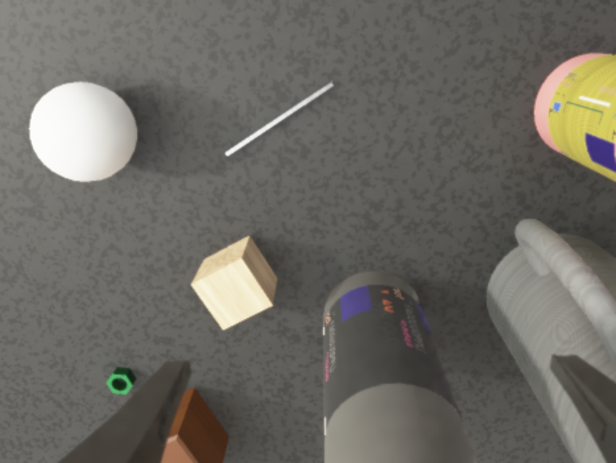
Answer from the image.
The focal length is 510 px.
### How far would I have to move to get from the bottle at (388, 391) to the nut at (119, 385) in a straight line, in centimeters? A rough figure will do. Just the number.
18

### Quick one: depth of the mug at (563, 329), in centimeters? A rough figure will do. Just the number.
20

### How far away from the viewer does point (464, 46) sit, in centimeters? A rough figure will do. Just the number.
22

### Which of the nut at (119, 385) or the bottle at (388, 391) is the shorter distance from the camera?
bottle

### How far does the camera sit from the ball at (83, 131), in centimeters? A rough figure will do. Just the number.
20

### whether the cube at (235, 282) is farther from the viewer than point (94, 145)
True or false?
True.

